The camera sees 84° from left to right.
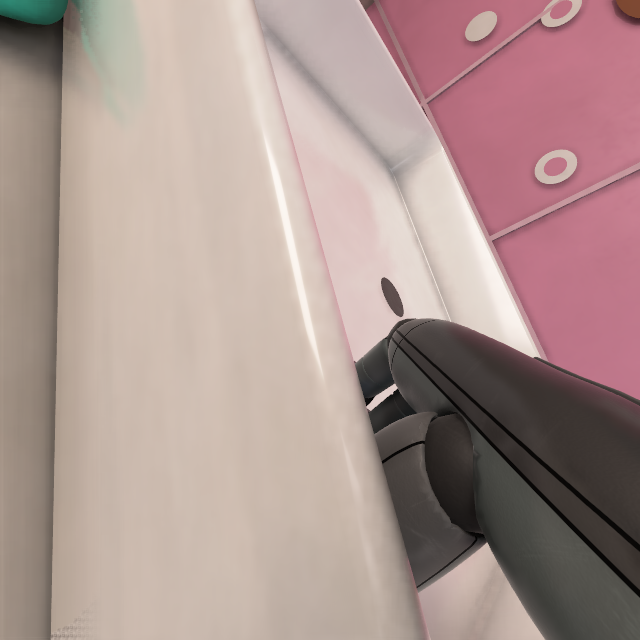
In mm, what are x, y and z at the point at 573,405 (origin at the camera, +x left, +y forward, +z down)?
(-48, 67, 16)

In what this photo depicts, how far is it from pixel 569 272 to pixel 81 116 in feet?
3.637

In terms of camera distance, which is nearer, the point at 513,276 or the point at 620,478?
the point at 620,478

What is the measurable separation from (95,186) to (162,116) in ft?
0.160

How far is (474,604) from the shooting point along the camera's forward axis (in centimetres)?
31.1

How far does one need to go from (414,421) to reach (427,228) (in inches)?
26.55

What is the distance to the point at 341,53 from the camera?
1.707 ft

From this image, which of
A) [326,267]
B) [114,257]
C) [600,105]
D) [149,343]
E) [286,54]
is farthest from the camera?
[600,105]

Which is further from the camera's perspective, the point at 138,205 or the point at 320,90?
the point at 320,90

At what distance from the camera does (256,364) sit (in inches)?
2.96

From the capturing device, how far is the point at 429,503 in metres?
0.078

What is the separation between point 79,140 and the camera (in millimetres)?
164

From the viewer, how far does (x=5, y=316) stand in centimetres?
13.9

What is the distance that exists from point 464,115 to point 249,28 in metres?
1.343

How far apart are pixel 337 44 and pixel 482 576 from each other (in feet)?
2.218

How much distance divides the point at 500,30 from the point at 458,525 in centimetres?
157.1

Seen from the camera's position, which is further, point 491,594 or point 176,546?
point 491,594

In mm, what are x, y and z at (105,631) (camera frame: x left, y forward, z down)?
(57, 94, 82)

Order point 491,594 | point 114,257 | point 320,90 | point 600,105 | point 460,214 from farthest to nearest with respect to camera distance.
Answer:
point 600,105
point 460,214
point 320,90
point 491,594
point 114,257

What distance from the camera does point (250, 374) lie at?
0.076 metres

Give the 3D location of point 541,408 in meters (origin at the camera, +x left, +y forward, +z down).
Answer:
(-0.043, 0.069, 0.017)

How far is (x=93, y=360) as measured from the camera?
0.400 feet

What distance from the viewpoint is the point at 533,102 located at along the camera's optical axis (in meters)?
1.070
